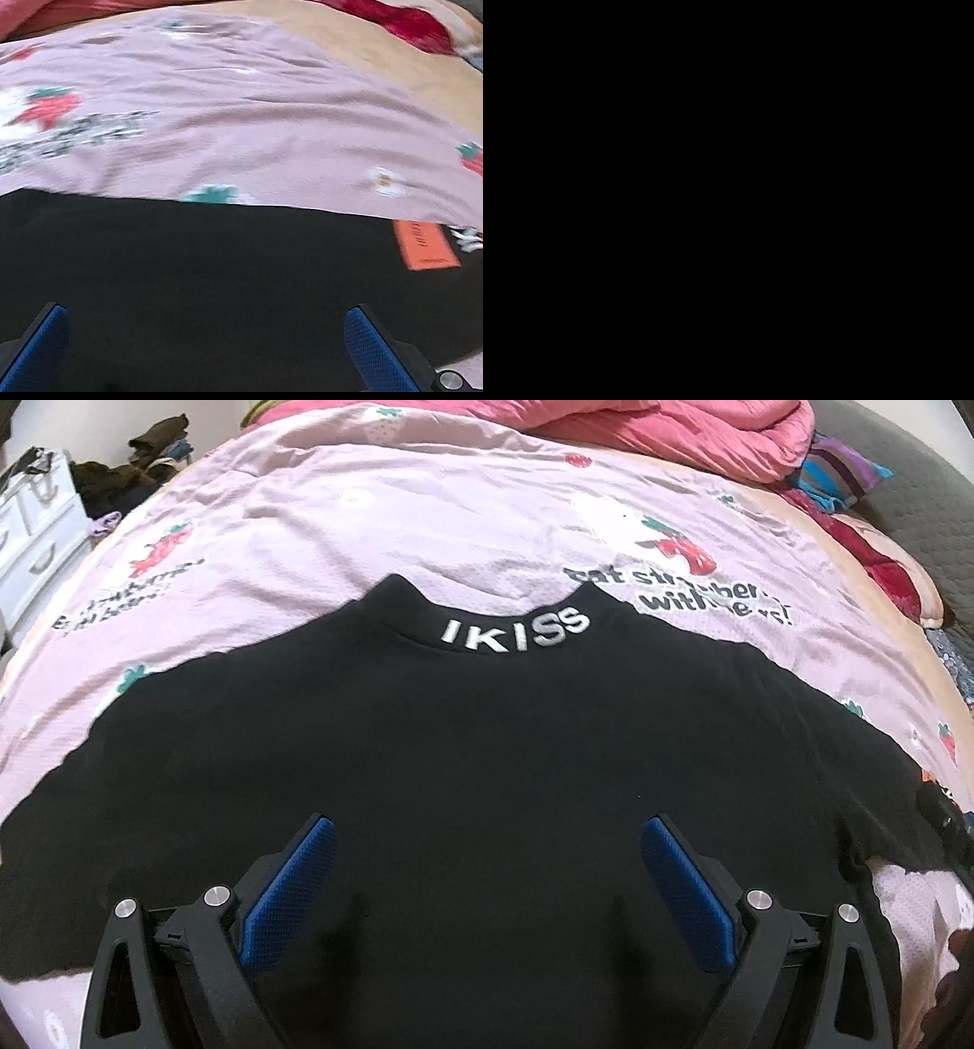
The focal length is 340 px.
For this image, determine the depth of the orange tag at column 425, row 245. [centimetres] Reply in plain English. The orange tag at column 425, row 245 sits about 22.4 centimeters away.
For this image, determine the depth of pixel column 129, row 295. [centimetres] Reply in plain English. Pixel column 129, row 295 sits about 16.9 centimeters away.
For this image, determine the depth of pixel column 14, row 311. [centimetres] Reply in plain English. Pixel column 14, row 311 sits about 14.7 centimeters away.
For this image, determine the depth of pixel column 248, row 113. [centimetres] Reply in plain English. Pixel column 248, row 113 sits about 31.8 centimeters away.
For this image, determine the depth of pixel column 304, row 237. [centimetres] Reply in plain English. Pixel column 304, row 237 sits about 21.7 centimeters away.
